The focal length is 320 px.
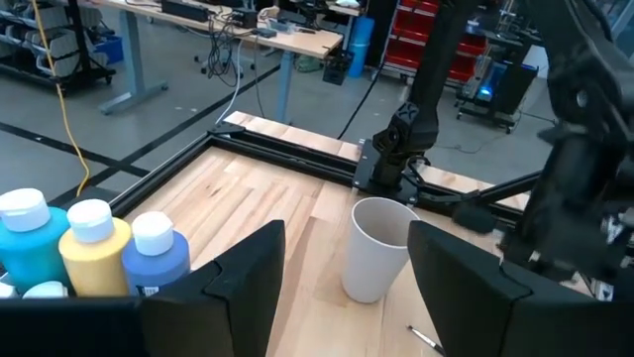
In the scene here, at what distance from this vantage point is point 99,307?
3.6 centimetres

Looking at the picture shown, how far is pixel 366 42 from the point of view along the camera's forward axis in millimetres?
3790

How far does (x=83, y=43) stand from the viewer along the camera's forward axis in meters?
2.35

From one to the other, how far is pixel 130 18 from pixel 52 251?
2.60 meters

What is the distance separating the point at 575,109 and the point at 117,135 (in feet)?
7.86

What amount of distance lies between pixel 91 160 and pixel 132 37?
3.477ft

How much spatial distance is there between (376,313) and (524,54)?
4.05m

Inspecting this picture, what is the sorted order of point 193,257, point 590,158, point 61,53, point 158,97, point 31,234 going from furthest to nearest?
point 158,97 → point 61,53 → point 193,257 → point 590,158 → point 31,234

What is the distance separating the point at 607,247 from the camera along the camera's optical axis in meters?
0.28

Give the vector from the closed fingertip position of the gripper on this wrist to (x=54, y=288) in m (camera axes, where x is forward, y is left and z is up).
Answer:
(0.141, 0.220, -0.065)

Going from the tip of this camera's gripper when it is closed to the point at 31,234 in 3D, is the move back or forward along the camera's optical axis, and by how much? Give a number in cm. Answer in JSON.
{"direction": "forward", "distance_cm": 13.2}

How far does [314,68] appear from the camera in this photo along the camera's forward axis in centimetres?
385.1

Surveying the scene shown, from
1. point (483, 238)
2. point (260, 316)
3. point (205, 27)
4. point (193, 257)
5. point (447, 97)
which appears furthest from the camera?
point (447, 97)

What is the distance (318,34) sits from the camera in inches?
84.11

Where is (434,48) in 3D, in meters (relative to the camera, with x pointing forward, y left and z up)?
(0.471, -0.169, 0.197)

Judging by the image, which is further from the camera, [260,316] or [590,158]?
[590,158]

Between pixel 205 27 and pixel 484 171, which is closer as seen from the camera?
pixel 205 27

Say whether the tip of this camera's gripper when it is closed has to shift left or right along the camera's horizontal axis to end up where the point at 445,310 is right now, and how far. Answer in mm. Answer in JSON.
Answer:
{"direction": "right", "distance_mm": 22}

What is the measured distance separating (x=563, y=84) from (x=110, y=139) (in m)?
2.35

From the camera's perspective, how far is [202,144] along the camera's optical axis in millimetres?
630

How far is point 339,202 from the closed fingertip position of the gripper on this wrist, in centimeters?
47.2

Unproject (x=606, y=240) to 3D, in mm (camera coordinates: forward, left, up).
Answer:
(280, -253, -52)

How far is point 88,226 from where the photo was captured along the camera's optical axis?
234mm

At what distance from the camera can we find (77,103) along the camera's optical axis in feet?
7.60

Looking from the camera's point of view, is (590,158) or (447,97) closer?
(590,158)

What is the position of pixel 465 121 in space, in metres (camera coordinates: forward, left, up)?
(3.620, -1.648, 0.678)

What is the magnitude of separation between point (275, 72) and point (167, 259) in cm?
368.2
